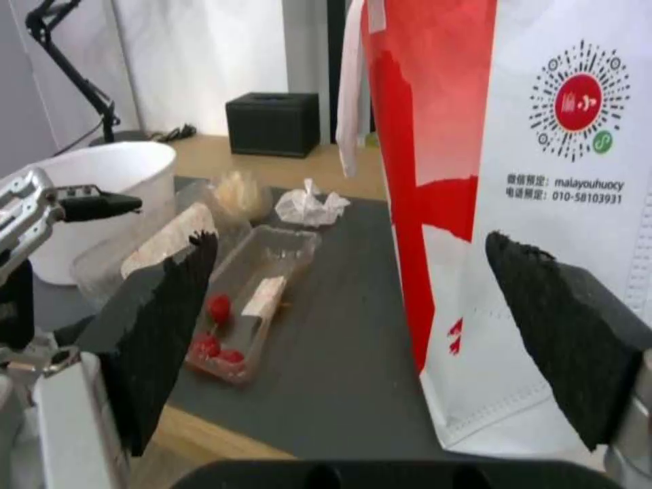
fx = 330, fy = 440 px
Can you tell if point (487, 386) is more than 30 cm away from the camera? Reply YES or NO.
NO

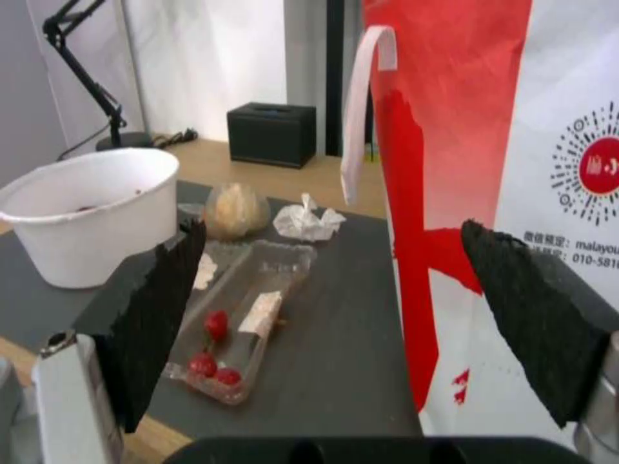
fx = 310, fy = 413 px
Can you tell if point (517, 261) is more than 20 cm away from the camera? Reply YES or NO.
NO

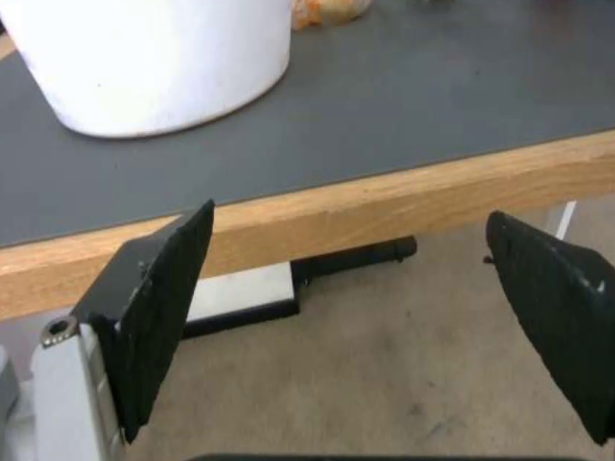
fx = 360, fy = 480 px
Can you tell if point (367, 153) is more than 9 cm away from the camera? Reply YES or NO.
YES

